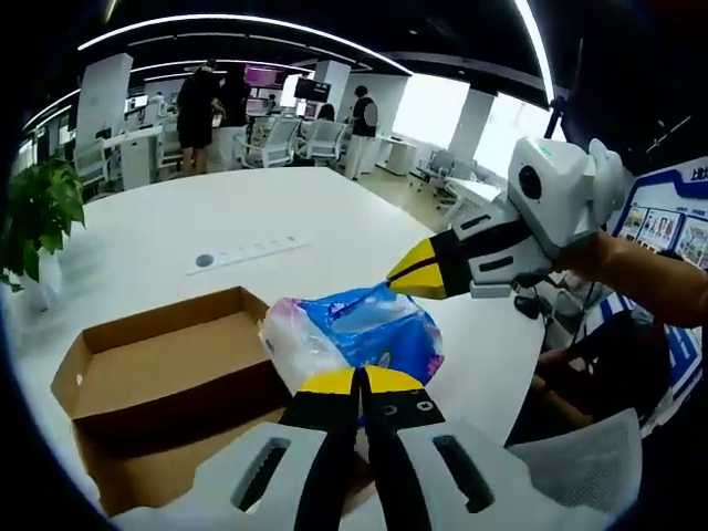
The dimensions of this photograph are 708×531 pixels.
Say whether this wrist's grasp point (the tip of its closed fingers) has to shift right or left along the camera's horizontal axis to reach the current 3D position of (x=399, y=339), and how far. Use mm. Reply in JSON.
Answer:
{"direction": "right", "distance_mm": 28}

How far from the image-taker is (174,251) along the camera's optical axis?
385 millimetres

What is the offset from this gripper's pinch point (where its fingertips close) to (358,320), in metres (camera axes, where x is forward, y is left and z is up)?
(0.025, 0.000, 0.014)

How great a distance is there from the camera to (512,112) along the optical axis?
323.9 cm

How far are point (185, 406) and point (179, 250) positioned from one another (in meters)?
0.373

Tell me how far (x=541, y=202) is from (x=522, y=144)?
0.039 meters

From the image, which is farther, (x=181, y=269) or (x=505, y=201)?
(x=181, y=269)

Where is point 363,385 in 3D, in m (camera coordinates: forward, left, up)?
(0.100, 0.000, -0.057)

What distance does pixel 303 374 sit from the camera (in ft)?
0.398

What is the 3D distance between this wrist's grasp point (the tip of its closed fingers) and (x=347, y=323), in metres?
0.023

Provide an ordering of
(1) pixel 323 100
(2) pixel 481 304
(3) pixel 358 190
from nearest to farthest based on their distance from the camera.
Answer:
(2) pixel 481 304, (3) pixel 358 190, (1) pixel 323 100

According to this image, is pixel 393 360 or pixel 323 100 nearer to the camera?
pixel 393 360

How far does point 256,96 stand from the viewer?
2.373 meters

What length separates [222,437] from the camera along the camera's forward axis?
177 millimetres

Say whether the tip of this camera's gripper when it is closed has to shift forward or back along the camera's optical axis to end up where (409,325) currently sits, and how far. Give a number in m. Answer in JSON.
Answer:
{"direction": "forward", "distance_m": 0.035}

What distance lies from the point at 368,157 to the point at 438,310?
3.783m

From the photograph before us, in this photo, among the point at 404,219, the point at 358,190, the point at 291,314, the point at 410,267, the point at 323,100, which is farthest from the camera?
the point at 323,100

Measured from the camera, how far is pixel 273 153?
2130 mm

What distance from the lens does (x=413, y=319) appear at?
163 millimetres

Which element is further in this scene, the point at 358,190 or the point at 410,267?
the point at 358,190

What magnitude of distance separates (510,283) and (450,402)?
255 millimetres

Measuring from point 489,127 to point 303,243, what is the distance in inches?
197.69

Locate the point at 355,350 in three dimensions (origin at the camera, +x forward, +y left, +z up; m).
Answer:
(0.123, 0.004, -0.048)

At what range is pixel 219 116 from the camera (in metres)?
1.869

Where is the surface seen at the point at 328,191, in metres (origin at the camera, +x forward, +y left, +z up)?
(0.842, 0.130, 0.269)

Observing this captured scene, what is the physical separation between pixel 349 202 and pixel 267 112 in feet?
9.579

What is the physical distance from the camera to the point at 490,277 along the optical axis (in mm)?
146
